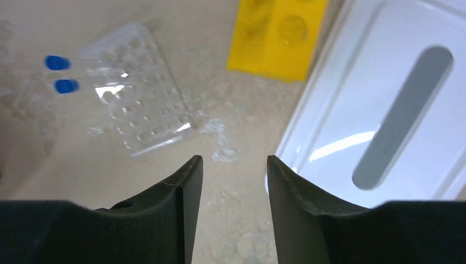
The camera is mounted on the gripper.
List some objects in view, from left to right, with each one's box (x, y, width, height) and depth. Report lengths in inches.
blue plastic cap: [45, 55, 26, 15]; 8.2 in
blue plastic cap: [54, 79, 26, 15]; 8.4 in
clear plastic tray: [80, 24, 113, 132]; 11.8 in
yellow plastic block: [227, 0, 100, 80]; 7.2 in
white plastic tray: [276, 0, 190, 207]; 10.6 in

